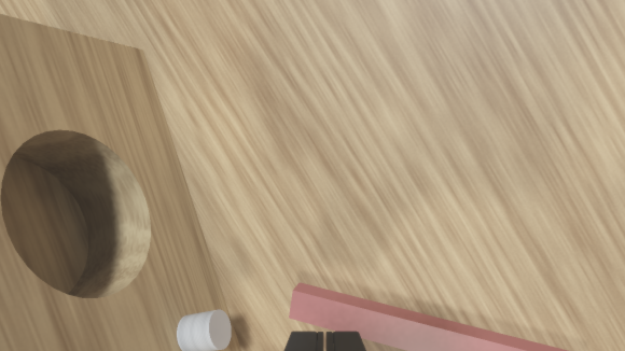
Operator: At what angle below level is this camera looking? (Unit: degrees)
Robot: 72°
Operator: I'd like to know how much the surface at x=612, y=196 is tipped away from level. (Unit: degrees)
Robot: 0°
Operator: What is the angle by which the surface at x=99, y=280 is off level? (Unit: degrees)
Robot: 64°
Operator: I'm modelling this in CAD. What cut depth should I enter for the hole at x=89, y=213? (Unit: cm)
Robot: 3.0 centimeters
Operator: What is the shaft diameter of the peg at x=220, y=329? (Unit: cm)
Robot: 1.5 centimeters
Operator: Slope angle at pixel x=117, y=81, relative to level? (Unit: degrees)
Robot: 90°
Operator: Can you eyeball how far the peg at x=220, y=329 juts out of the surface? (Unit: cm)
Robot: 1.4 centimeters
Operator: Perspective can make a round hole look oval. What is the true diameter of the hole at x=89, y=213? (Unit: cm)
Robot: 5.2 centimeters
